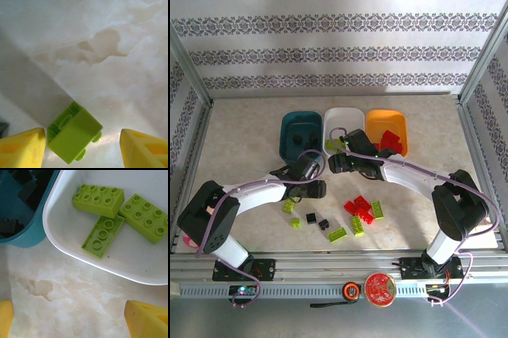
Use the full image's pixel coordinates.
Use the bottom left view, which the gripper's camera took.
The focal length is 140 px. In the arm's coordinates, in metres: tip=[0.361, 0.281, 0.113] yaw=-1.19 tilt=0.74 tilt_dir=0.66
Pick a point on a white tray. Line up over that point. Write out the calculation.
White tray: at (61, 245)
Spot straight below the gripper: (86, 299)
Offset right in the image ≈ -0.017 m
Offset up in the image ≈ 0.057 m
Image right, in the arm's axes = (cos(yaw), sin(yaw)) = (cos(-1.19), sin(-1.19)) = (0.372, -0.928)
Image up, in the arm's axes = (-sin(yaw), cos(yaw)) = (0.928, 0.372)
Move = offset right × image right + offset up × image up = -0.017 × (0.372, -0.928) + 0.057 × (0.928, 0.372) = (0.047, 0.037) m
New position = tip + move = (0.361, 0.281) + (0.047, 0.037) = (0.408, 0.318) m
Distance to move = √(0.047² + 0.037²) = 0.060 m
Already lined up (within 0.02 m)? 0.060 ≥ 0.02, so no
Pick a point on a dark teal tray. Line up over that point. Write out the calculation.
Dark teal tray: at (31, 234)
Spot straight below the gripper: (86, 299)
Offset right in the image ≈ -0.059 m
Offset up in the image ≈ 0.079 m
Image right, in the arm's axes = (cos(yaw), sin(yaw)) = (cos(-1.19), sin(-1.19)) = (0.372, -0.928)
Image up, in the arm's axes = (-sin(yaw), cos(yaw)) = (0.928, 0.372)
Move = offset right × image right + offset up × image up = -0.059 × (0.372, -0.928) + 0.079 × (0.928, 0.372) = (0.051, 0.084) m
New position = tip + move = (0.361, 0.281) + (0.051, 0.084) = (0.412, 0.365) m
Distance to move = √(0.051² + 0.084²) = 0.098 m
Already lined up (within 0.02 m)? 0.098 ≥ 0.02, so no
